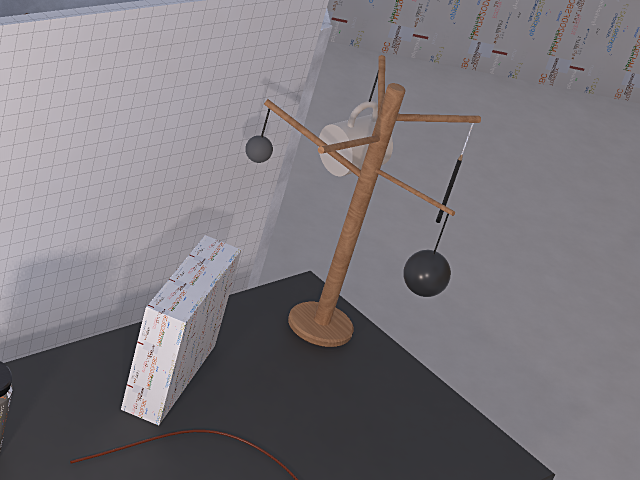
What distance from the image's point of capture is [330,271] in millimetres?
2235

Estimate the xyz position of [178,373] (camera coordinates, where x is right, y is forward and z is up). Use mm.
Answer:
(-188, 1999, -177)

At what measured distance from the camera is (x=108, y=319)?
235.3cm

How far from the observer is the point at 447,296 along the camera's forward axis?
12.447ft

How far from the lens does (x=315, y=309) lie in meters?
2.308

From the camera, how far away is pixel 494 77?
502.1cm

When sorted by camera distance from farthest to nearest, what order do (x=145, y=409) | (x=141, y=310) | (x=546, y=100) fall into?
(x=546, y=100), (x=141, y=310), (x=145, y=409)

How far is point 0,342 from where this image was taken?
220.8 centimetres

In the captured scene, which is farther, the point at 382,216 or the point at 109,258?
the point at 382,216

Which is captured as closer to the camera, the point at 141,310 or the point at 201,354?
the point at 201,354

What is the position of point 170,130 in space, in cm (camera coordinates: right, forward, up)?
(-21.9, 220.5, 16.0)

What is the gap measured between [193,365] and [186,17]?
19.02 inches

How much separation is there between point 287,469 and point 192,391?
18.7 centimetres

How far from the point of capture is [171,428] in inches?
79.06

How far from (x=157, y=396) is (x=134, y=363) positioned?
5.5 cm

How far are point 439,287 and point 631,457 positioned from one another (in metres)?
1.507

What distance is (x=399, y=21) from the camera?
4902mm
